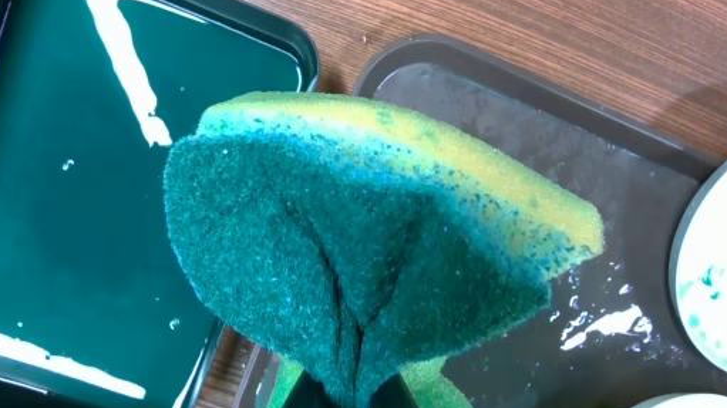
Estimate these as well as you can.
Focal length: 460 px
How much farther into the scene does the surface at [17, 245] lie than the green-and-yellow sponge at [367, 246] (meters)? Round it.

0.20 m

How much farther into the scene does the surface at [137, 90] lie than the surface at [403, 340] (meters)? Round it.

0.20 m

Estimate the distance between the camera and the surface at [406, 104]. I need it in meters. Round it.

0.29 m

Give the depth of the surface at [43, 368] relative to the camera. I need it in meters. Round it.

0.28 m

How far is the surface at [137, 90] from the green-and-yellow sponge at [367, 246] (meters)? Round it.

0.25 m

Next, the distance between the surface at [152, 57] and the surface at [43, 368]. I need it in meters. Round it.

0.20 m

